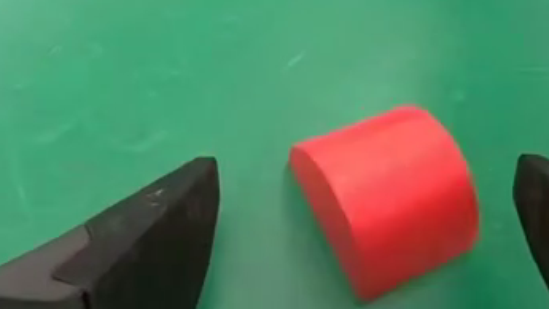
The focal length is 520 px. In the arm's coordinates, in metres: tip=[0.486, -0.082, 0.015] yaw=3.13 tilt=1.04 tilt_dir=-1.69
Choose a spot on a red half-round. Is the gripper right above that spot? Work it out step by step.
Red half-round: pixel (387, 196)
Spot straight below the gripper: (365, 185)
Gap right in the image: about 0.003 m
Gap up in the image: about -0.005 m
Image right, in the arm's axes = (cos(yaw), sin(yaw)) = (cos(3.13), sin(3.13)) = (-1.000, 0.012)
Image up, in the arm's axes = (-sin(yaw), cos(yaw)) = (-0.012, -1.000)
Move = gap right * image right + gap up * image up = 0.003 * (-1.000, 0.012) + (-0.005) * (-0.012, -1.000) = (-0.003, 0.005) m
Goal = tip + move = (0.486, -0.082) + (-0.003, 0.005) = (0.483, -0.077) m
Distance to move = sqrt((-0.003)^2 + 0.005^2) = 0.006 m
Lined up (within 0.02 m)? 0.006 < 0.02, so yes
